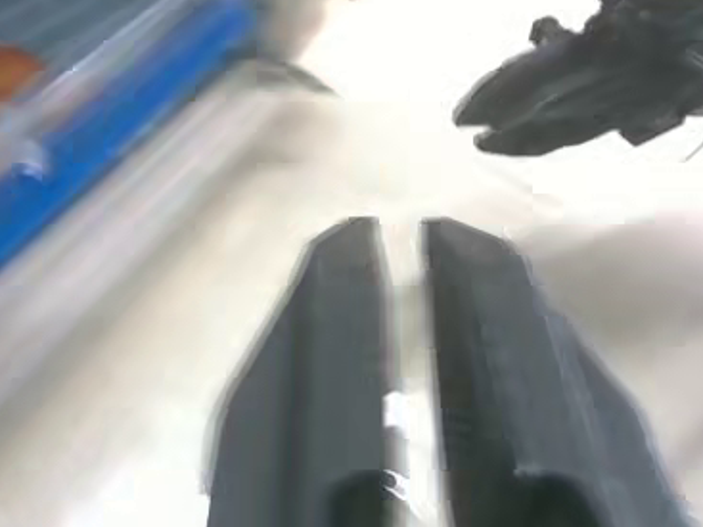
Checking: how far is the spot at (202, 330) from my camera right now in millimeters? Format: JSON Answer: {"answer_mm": 282}
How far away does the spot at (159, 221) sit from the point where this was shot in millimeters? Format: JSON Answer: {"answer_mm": 297}
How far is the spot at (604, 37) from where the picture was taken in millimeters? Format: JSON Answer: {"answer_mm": 294}
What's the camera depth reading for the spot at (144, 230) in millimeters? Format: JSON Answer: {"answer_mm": 291}
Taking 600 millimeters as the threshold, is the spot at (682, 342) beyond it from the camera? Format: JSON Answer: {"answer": false}
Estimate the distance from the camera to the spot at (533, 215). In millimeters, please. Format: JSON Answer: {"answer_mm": 378}
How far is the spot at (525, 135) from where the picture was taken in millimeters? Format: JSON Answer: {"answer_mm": 321}
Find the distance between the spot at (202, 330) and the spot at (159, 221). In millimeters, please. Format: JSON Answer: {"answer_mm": 49}
